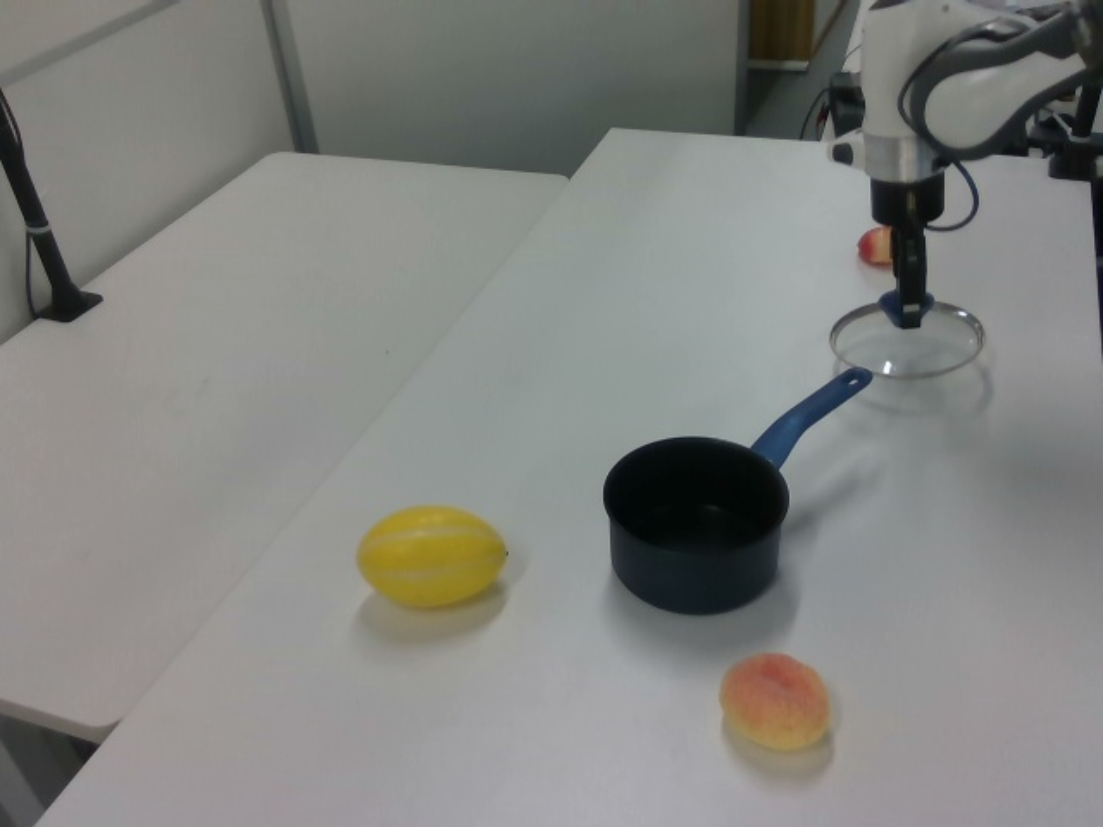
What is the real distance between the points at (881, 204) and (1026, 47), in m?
0.253
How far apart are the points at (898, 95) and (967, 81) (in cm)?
12.4
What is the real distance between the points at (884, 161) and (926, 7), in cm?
15.3
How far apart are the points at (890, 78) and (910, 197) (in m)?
0.131
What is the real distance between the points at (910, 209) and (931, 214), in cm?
2.5
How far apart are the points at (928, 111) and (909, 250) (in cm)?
20.2
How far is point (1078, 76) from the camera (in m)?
0.885
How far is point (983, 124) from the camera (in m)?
0.929
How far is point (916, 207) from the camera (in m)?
1.106
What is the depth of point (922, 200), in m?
1.102
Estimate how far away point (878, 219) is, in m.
1.139
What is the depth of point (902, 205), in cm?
110.8
